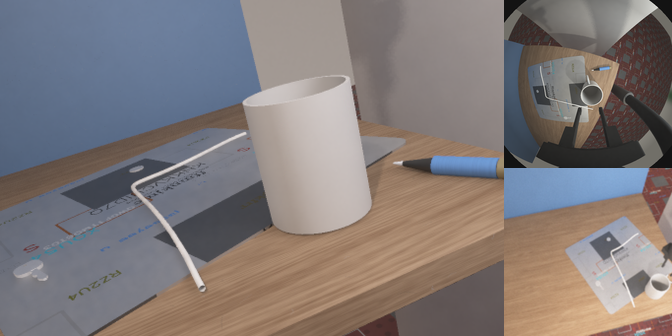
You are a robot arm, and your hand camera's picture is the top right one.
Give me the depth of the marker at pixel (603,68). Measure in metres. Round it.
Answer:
~0.32 metres.
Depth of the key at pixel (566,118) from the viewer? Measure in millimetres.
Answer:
~396 millimetres.
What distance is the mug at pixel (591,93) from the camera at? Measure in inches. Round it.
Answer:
~14 inches.
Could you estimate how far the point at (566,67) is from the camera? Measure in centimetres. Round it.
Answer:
~33 centimetres.
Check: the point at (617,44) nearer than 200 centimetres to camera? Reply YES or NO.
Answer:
YES.
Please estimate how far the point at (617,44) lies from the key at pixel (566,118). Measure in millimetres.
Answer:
~1509 millimetres.
